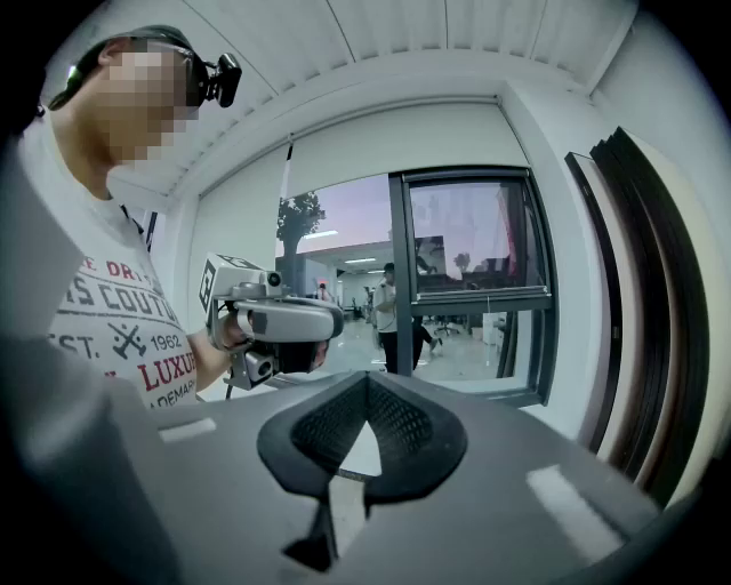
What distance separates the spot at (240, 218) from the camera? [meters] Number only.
1.27
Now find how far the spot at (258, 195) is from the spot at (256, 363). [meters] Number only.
1.60
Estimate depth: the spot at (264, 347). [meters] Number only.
0.18
